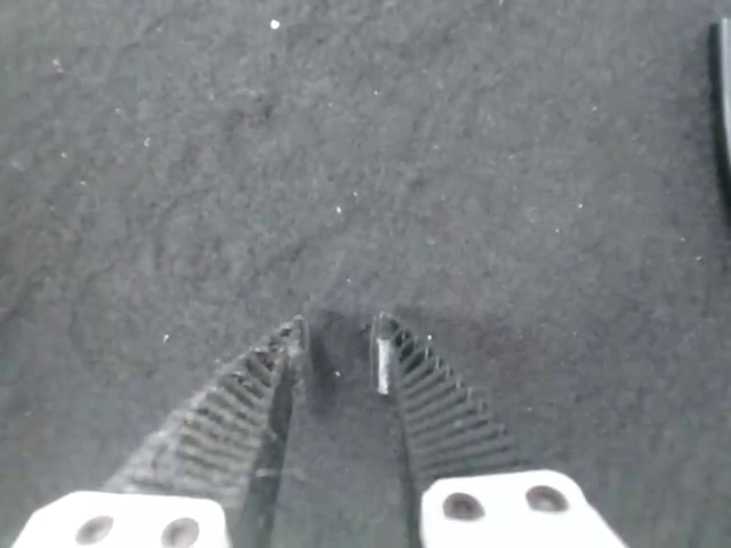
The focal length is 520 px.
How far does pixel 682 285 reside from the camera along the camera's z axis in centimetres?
12.5

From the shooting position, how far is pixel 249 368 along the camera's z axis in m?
0.107

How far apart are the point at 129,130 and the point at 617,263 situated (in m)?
0.120

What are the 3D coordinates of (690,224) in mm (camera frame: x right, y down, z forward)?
(79, -10, 124)

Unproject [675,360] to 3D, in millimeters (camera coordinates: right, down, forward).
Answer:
(77, 23, 126)

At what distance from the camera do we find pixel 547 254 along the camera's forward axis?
12.5cm

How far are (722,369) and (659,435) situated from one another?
0.073 feet

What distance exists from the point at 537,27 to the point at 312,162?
0.201ft

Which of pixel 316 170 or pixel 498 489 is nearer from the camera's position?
pixel 498 489

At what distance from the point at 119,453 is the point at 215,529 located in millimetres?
71

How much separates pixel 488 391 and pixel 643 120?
0.074 metres

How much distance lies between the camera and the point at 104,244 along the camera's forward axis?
12.5 centimetres

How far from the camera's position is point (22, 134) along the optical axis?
0.122 meters

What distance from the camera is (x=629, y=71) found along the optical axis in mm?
122

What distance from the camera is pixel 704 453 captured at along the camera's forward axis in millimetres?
127

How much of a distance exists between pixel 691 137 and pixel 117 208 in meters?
0.137

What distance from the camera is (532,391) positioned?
0.126 meters

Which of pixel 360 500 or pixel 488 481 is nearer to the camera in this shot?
pixel 488 481

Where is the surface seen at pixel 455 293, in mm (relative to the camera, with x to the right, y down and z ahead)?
(23, 7, 125)

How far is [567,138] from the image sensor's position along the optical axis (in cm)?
12.3

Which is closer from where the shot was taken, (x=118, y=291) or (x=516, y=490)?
(x=516, y=490)
